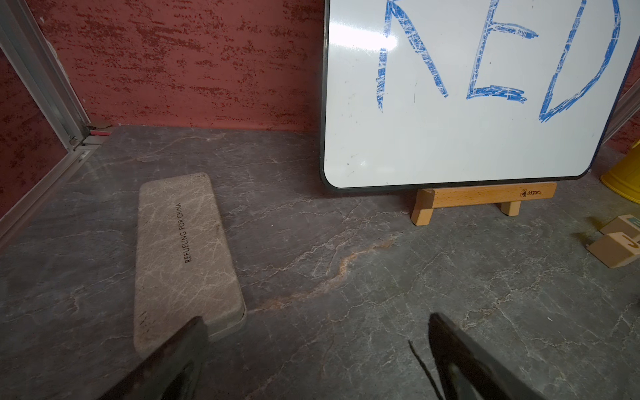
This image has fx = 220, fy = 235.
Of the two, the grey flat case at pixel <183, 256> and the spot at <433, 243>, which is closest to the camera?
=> The grey flat case at pixel <183, 256>
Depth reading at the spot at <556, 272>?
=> 0.264 m
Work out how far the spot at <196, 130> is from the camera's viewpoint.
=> 0.377 m
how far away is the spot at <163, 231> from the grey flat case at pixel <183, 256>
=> 0.032 m
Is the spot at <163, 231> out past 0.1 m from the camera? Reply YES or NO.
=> YES
